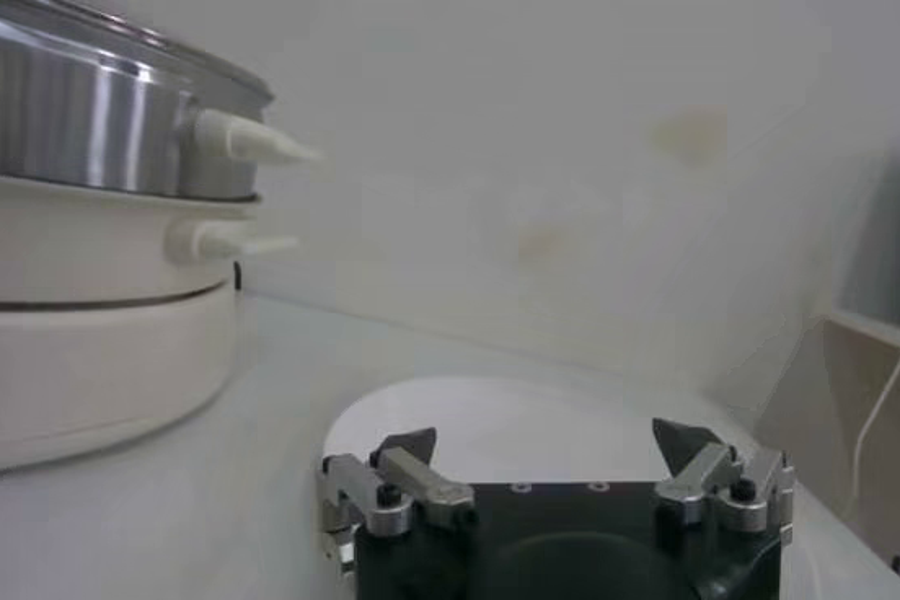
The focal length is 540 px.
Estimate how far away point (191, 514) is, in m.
0.277
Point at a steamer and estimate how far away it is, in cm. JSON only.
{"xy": [93, 352], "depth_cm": 27.4}
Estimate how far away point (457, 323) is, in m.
0.702
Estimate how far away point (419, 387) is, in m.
0.449
